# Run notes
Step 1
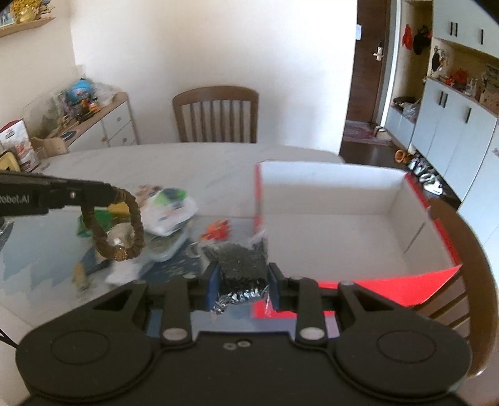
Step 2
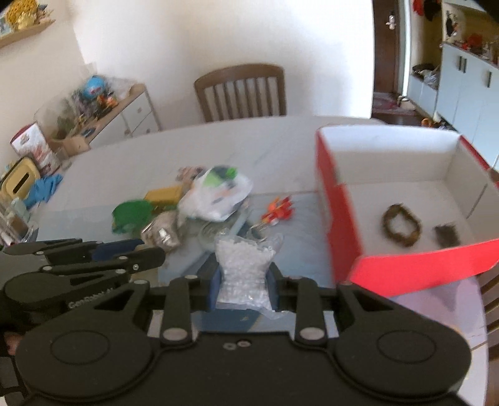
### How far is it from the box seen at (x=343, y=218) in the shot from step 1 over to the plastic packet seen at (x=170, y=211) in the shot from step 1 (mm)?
312

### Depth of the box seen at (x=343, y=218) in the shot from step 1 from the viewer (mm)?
414

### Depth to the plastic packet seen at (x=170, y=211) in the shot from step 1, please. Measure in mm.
364

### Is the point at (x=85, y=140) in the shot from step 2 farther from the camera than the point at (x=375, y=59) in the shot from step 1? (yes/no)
No.

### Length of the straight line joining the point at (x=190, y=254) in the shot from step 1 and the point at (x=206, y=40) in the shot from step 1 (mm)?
1112

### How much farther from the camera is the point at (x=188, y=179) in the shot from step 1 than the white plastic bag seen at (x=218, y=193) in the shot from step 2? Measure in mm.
204

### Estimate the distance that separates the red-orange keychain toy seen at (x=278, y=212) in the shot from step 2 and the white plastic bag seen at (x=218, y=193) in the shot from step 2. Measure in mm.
90

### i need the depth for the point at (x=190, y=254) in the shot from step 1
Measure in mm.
370

